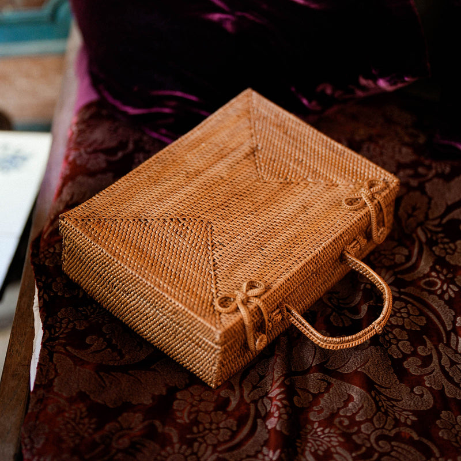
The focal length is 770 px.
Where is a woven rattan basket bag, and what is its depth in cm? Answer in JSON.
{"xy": [230, 237], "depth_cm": 84.4}
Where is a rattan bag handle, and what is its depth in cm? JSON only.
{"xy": [359, 335], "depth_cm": 81.5}
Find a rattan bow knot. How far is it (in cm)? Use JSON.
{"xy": [245, 312], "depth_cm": 77.4}
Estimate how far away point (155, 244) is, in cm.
82.7
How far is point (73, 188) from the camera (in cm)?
98.1
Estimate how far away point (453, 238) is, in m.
0.975
